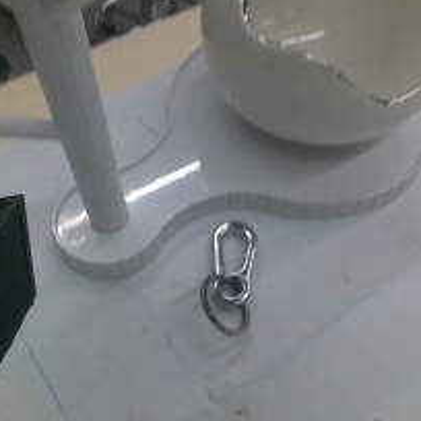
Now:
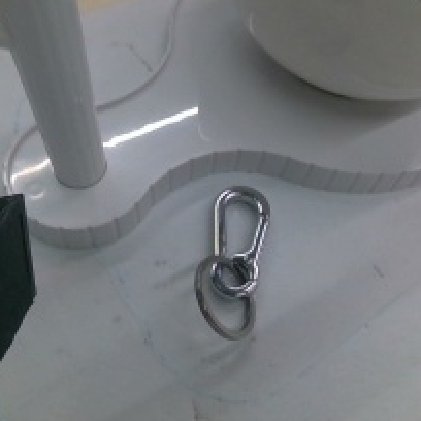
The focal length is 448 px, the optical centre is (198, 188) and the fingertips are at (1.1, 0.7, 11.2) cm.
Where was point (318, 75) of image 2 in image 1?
[286, 131]
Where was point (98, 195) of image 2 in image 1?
[123, 236]
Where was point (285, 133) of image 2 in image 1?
[264, 177]
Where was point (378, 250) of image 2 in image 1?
[345, 262]
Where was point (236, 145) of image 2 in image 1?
[226, 190]
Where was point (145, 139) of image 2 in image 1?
[157, 191]
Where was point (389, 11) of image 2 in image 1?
[320, 87]
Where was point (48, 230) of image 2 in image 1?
[88, 265]
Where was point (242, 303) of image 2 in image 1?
[240, 310]
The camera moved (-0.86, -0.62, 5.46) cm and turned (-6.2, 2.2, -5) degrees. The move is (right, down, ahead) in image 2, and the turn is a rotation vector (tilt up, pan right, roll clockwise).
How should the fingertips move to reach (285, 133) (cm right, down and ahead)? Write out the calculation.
In image 1: (264, 177)
Lens distortion: small
Without the rotation = (264, 177) rotated by (6.2, -2.2, 5) degrees = (250, 133)
Shift in x = 250 − 285 = -35 px
Pixels from centre = 250 − 198 = 52 px
Depth = (focal length × move right − pixels from centre × move ahead) ÷ shift = (448 × (-0.86) − 52 × 5.46) ÷ (-35) = (-385.28 − 283.92) ÷ (-35) = -669.2 ÷ (-35) = 19.1 cm
Right of the camera = (x − centre x) × depth ÷ focal length = (285 − 198) × 19.1 ÷ 448 = 3.7 cm
Down from the camera = (y − centre y) × depth ÷ focal length = (133 − 188) × 19.1 ÷ 448 = -2.3 cm
From the fingertips = (right, down, depth) − fingertips = (3.7, -2.3, 19.1) − (1.1, 0.7, 11.2) = (2.6, -3.0, 7.9) cm
Would closing now pinch that exact spot? no
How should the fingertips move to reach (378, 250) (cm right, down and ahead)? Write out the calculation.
In image 1: (345, 262)
Lens distortion: small
Without the rotation = (345, 262) rotated by (6.2, -2.2, 5) degrees = (320, 224)
Shift in x = 320 − 378 = -58 px
Pixels from centre = 320 − 198 = 122 px
Depth = (focal length × move right − pixels from centre × move ahead) ÷ shift = (448 × (-0.86) − 122 × 5.46) ÷ (-58) = (-385.28 − 666.12) ÷ (-58) = -1051.4 ÷ (-58) = 18.1 cm
Right of the camera = (x − centre x) × depth ÷ focal length = (378 − 198) × 18.1 ÷ 448 = 7.3 cm
Down from the camera = (y − centre y) × depth ÷ focal length = (250 − 188) × 18.1 ÷ 448 = 2.5 cm
From the fingertips = (right, down, depth) − fingertips = (7.3, 2.5, 18.1) − (1.1, 0.7, 11.2) = (6.2, 1.8, 6.9) cm
Would closing now pinch that exact spot? no
